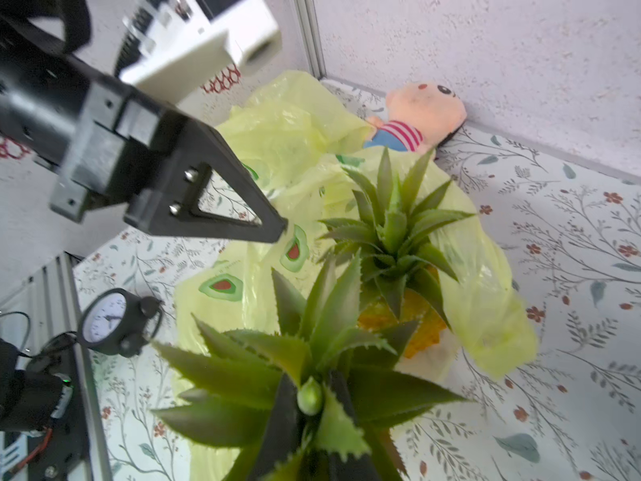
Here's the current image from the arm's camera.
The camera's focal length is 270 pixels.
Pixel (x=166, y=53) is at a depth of 0.14 m.
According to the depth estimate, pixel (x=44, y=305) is 0.50 m from the camera.
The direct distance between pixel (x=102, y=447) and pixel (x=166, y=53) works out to 0.44 m.
